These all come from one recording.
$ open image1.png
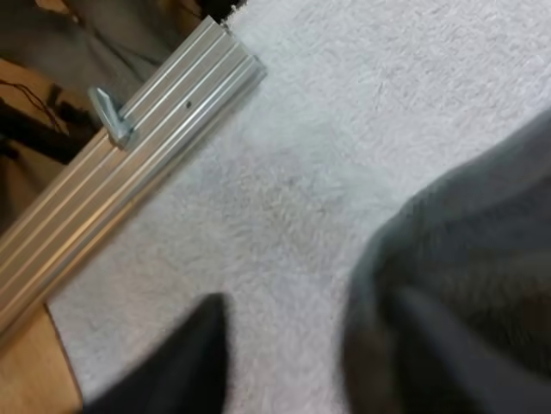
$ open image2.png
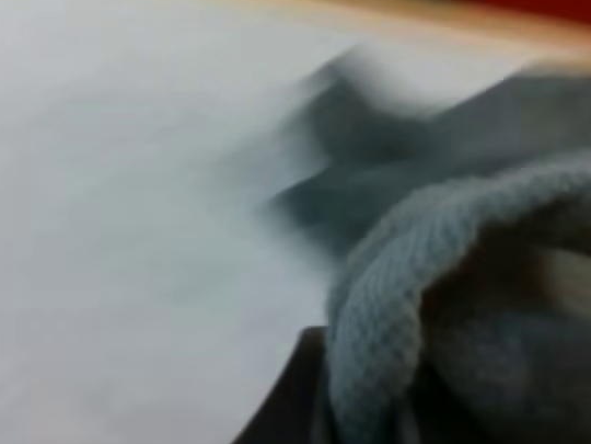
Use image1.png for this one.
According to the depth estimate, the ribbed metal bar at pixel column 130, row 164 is 15.7 inches from the camera.
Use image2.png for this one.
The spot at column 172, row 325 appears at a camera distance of 15.3 inches.
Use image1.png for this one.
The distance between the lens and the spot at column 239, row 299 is 12.9 inches.
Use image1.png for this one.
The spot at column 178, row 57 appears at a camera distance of 16.2 inches.
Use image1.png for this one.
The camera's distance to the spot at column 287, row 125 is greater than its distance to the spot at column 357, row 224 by 2.0 inches.
